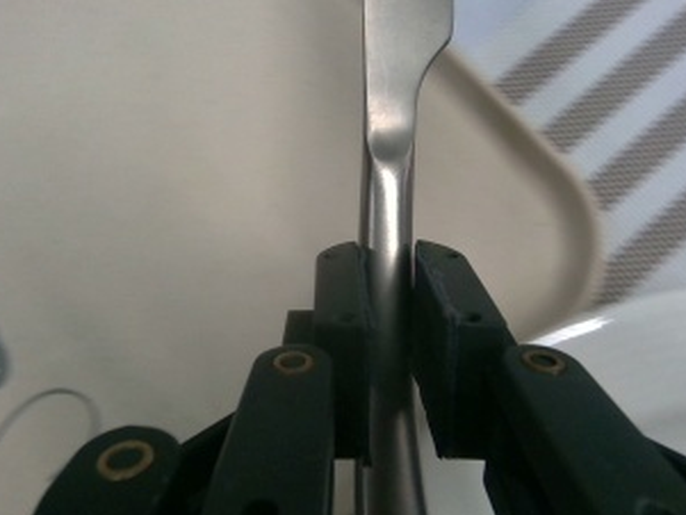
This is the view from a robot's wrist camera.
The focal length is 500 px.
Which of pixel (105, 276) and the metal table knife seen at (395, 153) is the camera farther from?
Of pixel (105, 276) and the metal table knife seen at (395, 153), the one with the larger depth is pixel (105, 276).
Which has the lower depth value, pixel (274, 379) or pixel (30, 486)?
Measured from the camera, the closer of pixel (274, 379) and pixel (30, 486) is pixel (274, 379).
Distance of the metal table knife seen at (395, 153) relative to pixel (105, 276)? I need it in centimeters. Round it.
Taking depth into account, pixel (105, 276) and the metal table knife seen at (395, 153) are 11 cm apart.
